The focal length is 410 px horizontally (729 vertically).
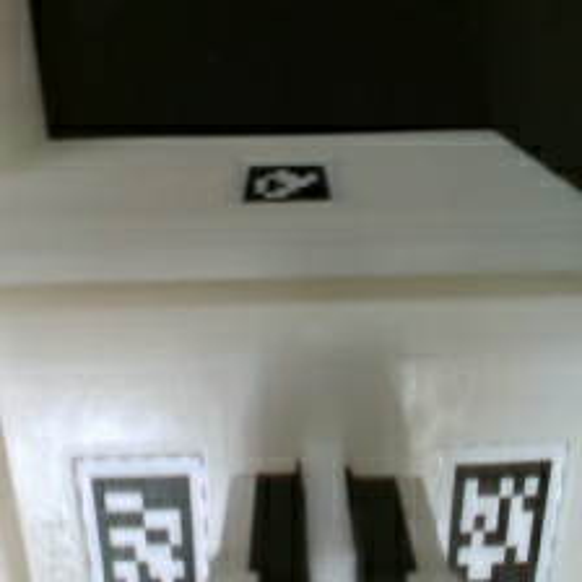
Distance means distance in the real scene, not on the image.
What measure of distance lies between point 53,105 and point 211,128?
4.7cm

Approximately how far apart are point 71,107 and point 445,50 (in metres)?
0.111

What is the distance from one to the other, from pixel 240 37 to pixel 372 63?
0.039m

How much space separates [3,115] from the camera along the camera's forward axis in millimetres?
106

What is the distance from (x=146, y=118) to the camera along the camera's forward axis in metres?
0.124

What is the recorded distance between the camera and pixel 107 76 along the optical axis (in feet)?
0.398

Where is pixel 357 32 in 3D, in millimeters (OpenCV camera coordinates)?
(18, -41, 119)

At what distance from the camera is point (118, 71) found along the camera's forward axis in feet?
0.397

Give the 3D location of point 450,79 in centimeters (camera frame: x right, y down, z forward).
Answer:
(4.6, -3.5, 12.2)

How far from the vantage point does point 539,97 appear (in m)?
0.123

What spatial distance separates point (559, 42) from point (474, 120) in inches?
1.05

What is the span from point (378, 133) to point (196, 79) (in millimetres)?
55

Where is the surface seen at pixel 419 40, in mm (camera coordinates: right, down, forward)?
(36, -40, 120)

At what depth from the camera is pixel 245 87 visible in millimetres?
122

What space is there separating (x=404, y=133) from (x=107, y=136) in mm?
90

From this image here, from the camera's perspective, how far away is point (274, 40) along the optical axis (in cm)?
11.9

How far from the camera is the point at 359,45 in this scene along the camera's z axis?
0.120 metres

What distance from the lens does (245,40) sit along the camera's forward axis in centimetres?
11.9
